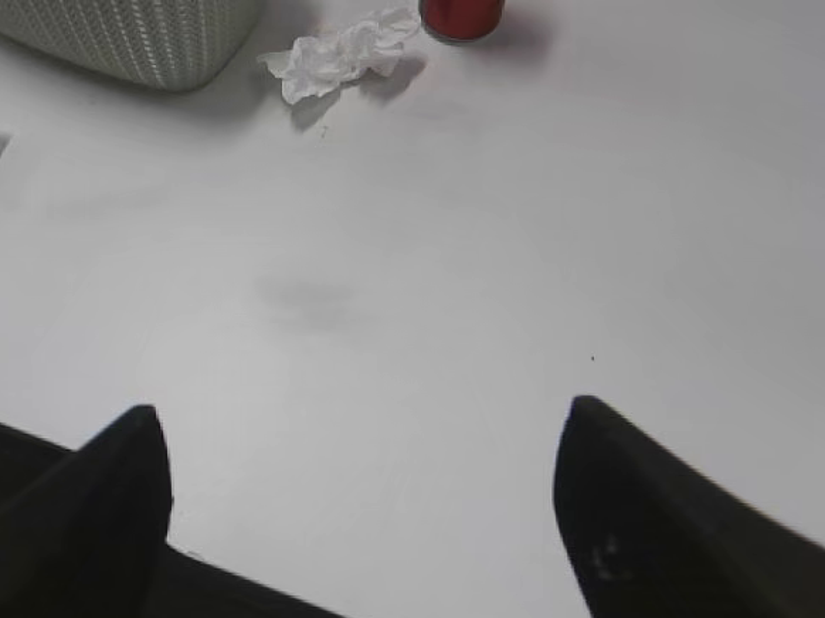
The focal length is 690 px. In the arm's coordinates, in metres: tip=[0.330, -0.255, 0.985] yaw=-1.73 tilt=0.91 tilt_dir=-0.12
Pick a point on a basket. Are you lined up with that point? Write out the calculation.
Basket: at (132, 34)
Where the gripper would land, going straight down: (383, 588)
Offset right in the picture ~ -0.125 m
Offset up in the picture ~ 0.273 m
Picture right, in the arm's axes = (cos(yaw), sin(yaw)) = (cos(-1.73), sin(-1.73)) = (-0.159, -0.987)
Picture up, in the arm's axes = (-sin(yaw), cos(yaw)) = (0.987, -0.159)
Move = offset right * picture right + offset up * picture up = -0.125 * (-0.159, -0.987) + 0.273 * (0.987, -0.159) = (0.289, 0.080) m
Target = tip + move = (0.330, -0.255) + (0.289, 0.080) = (0.619, -0.175) m
Distance to move = sqrt(0.289**2 + 0.080**2) = 0.300 m
Lined up (within 0.02 m)? 0.300 >= 0.02, so no
